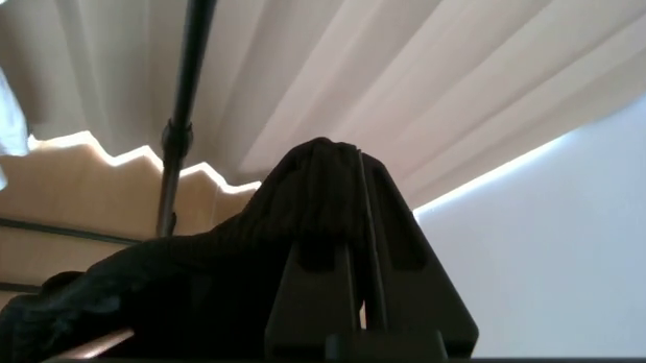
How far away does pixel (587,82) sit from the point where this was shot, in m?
The camera is 0.824 m from pixel (587,82).
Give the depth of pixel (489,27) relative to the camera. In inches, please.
Maybe 27.1 in.
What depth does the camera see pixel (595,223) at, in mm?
The camera is 868 mm from pixel (595,223).
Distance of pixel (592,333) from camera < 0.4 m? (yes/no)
No.
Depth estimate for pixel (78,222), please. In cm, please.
The depth is 99.9 cm.
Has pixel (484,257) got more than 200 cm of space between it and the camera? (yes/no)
No.
